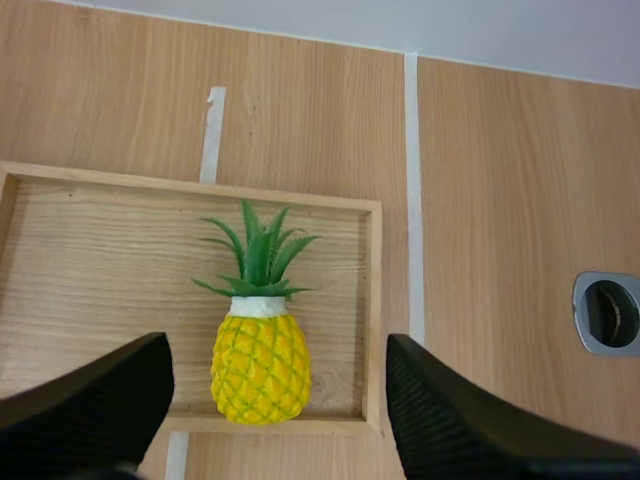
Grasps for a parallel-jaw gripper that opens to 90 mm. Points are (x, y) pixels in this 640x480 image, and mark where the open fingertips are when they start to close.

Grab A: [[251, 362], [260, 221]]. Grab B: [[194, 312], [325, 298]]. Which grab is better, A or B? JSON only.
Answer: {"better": "B", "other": "too_narrow"}

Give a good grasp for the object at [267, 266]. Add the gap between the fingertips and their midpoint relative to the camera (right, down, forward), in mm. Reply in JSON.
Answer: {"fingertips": [[201, 325], [314, 319]], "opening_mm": 70, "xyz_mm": [-40, 50, 243]}

